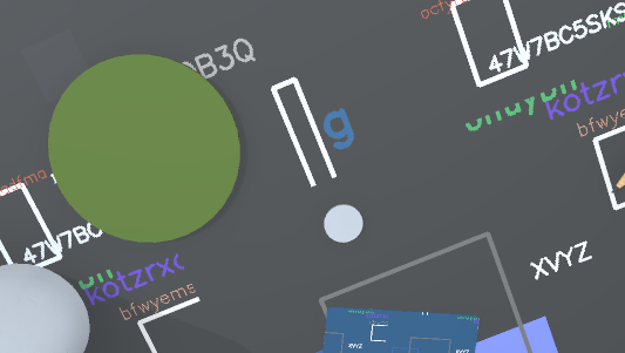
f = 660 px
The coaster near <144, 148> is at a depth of 33.7 cm.
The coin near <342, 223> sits 35.1 cm from the camera.
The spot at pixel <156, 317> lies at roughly 35.9 cm from the camera.
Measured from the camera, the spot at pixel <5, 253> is 34.9 cm away.
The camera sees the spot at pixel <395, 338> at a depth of 36.7 cm.
